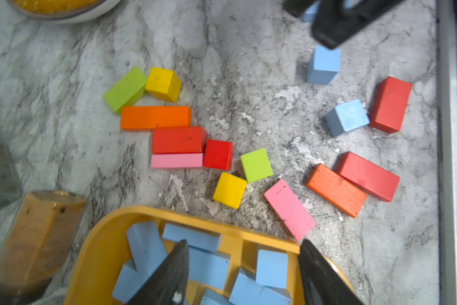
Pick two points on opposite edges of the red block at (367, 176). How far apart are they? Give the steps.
Actual size ~ 3.0 cm
Opposite edges: (361, 188), (374, 164)
Size in the image = sqrt((374 - 361)**2 + (188 - 164)**2) = 27 px
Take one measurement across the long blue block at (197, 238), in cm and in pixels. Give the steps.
Actual size ~ 6.0 cm
Opposite edges: (163, 231), (220, 243)
Size in the image = sqrt((220 - 163)**2 + (243 - 231)**2) = 58 px
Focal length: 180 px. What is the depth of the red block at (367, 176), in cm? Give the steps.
Distance from the camera = focal length * actual size / size in the image = 180 * 3.0 / 27 = 20.0 cm
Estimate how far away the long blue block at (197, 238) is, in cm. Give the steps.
Distance from the camera = focal length * actual size / size in the image = 180 * 6.0 / 58 = 18.6 cm
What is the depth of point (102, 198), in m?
0.230
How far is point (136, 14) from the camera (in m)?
0.270
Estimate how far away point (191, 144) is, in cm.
20.5
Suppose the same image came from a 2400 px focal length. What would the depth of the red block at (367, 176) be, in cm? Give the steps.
Distance from the camera = focal length * actual size / size in the image = 2400 * 3.0 / 27 = 266.7 cm
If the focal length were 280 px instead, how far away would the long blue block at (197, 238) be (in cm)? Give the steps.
Distance from the camera = focal length * actual size / size in the image = 280 * 6.0 / 58 = 29.0 cm
